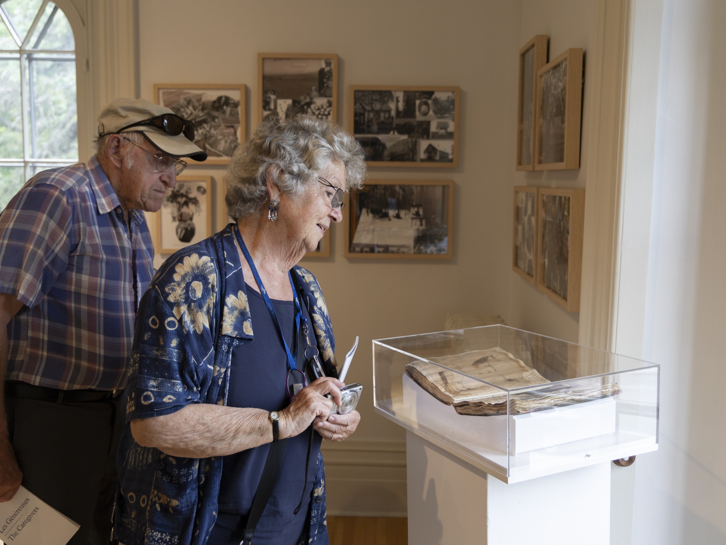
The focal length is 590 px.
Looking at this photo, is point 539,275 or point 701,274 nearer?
point 701,274

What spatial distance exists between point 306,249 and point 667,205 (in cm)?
97

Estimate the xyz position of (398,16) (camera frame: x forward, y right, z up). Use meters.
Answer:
(3.07, 0.18, 1.33)

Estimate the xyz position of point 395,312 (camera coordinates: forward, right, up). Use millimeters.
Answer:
(3241, 180, -222)

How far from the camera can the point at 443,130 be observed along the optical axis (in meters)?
3.08

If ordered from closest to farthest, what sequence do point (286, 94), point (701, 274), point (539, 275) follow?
point (701, 274) → point (539, 275) → point (286, 94)

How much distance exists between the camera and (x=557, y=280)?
6.83 ft

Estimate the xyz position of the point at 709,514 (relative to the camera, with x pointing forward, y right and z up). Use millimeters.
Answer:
(1498, 876, -611)

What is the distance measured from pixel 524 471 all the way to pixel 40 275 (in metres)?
1.35

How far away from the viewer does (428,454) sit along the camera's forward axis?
4.76 ft

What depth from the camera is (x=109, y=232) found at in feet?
5.90

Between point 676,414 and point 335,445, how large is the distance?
204cm

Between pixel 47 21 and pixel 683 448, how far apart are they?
3831 millimetres

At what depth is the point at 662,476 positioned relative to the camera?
5.43ft

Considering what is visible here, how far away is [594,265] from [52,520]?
1.66 meters

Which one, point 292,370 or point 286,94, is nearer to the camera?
point 292,370

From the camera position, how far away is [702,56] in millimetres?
1529

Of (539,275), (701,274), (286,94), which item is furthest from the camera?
(286,94)

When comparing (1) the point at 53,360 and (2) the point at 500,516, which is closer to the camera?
(2) the point at 500,516

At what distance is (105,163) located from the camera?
1.88m

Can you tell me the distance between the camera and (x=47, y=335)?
1710mm

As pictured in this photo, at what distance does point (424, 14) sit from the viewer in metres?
3.07

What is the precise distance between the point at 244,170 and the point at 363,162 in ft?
1.07
